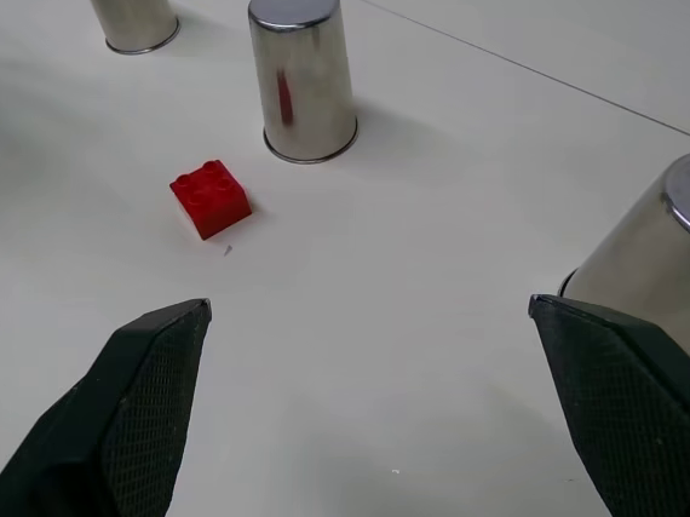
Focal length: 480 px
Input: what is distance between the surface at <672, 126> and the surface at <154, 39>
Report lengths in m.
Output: approx. 0.347 m
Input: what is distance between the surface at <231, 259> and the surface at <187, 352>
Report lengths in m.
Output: approx. 0.158 m
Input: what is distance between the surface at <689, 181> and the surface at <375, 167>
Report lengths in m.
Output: approx. 0.151 m
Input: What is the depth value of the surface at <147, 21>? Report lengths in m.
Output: approx. 0.338 m
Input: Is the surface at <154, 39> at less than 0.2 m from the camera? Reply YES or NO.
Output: NO
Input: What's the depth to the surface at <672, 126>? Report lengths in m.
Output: approx. 0.284 m
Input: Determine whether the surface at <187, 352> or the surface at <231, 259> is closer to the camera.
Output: the surface at <187, 352>
